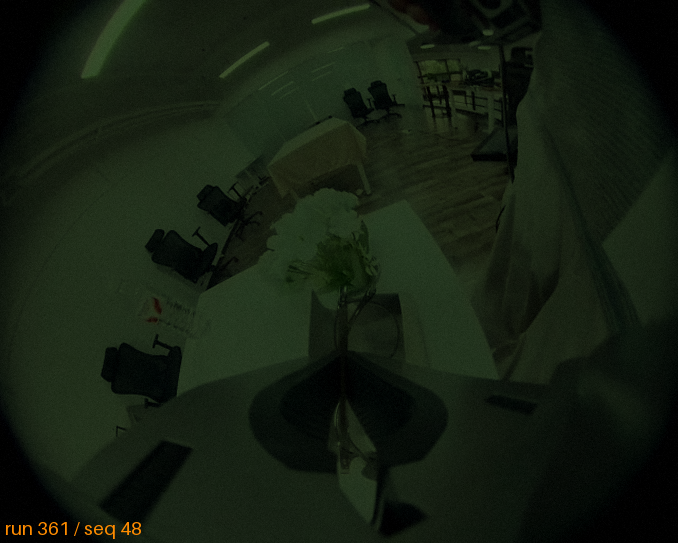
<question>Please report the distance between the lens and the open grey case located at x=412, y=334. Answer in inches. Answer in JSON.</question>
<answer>{"value_in": 5.2}</answer>
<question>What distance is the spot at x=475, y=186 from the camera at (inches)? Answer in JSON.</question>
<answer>{"value_in": 39.6}</answer>
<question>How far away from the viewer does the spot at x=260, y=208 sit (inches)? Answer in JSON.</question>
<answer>{"value_in": 116.5}</answer>
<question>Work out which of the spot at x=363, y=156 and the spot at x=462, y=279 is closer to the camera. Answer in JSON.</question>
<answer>{"value": "spot at x=462, y=279"}</answer>
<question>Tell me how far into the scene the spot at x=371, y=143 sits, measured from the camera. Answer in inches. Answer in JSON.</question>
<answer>{"value_in": 90.2}</answer>
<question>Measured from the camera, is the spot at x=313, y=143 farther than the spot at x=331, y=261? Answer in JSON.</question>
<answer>{"value": true}</answer>
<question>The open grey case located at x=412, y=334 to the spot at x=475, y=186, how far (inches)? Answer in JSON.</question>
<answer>{"value_in": 61.6}</answer>
